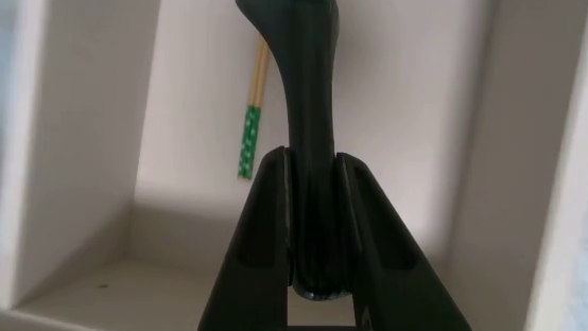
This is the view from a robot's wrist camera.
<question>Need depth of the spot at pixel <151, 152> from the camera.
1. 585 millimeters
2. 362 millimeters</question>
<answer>2</answer>
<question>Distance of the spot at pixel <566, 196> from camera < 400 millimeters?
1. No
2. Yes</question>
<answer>2</answer>
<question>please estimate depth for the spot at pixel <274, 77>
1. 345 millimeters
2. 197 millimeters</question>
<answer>1</answer>
